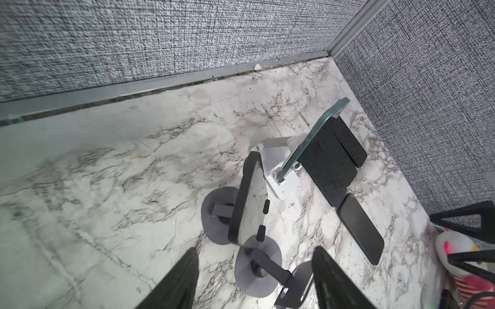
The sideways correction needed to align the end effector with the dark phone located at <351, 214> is 23 cm right.
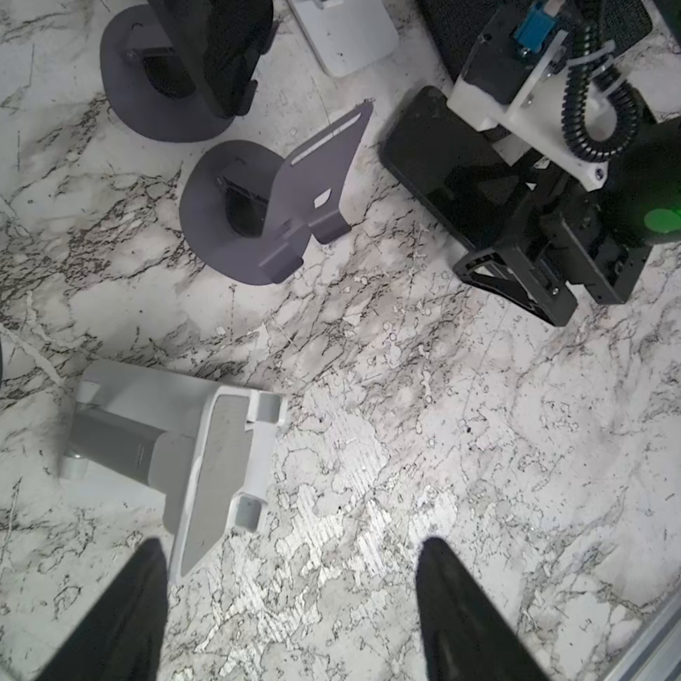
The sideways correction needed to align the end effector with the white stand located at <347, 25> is 4 cm right.
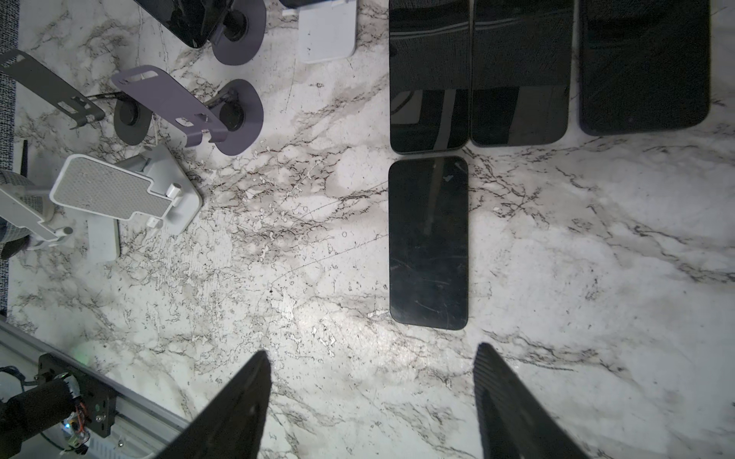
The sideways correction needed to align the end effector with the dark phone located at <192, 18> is 16 cm left.
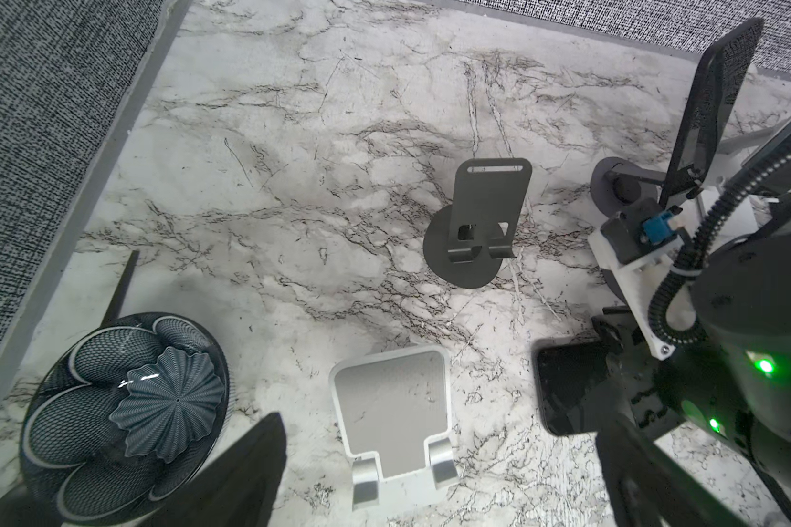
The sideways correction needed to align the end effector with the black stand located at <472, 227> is 3 cm right.
